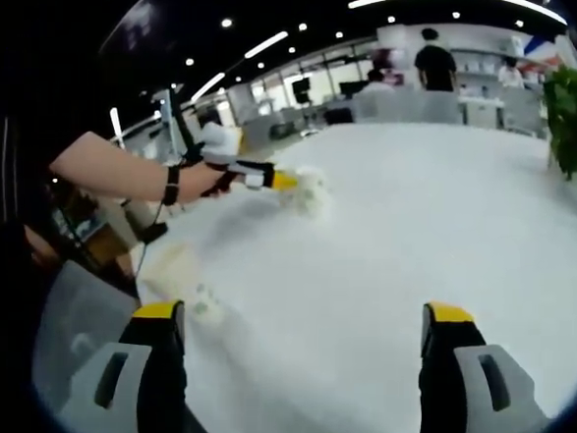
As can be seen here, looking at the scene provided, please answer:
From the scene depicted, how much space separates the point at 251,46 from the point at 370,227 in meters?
5.29

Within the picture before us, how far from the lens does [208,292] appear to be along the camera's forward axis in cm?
23.3

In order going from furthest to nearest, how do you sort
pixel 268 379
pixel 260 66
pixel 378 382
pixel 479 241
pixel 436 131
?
pixel 260 66 → pixel 436 131 → pixel 479 241 → pixel 268 379 → pixel 378 382

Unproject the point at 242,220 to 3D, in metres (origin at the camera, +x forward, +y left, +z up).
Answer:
(0.458, 0.103, -0.009)

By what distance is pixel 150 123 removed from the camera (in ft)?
15.36

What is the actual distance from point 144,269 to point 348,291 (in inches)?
17.82

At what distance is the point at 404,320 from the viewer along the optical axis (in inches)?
6.59

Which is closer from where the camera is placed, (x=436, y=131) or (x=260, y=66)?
(x=436, y=131)

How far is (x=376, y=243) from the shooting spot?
0.899ft

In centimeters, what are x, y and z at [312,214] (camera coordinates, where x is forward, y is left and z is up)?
(38.7, -4.4, 0.4)

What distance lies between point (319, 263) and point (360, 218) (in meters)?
0.11

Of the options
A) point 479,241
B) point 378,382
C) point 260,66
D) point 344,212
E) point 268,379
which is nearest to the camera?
point 378,382

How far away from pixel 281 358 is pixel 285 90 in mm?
6337

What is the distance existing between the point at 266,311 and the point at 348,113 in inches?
181.68

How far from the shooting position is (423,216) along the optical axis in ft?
0.94

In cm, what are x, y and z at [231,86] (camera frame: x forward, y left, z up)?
(501.4, 170.3, 371.6)

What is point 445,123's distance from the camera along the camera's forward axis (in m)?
0.74

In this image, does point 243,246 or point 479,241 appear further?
point 243,246

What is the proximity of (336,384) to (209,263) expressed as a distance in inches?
11.44

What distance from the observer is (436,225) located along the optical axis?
25.7cm

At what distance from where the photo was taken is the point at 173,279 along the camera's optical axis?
0.19 metres

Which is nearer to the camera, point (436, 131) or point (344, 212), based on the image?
point (344, 212)

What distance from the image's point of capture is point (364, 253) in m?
0.27
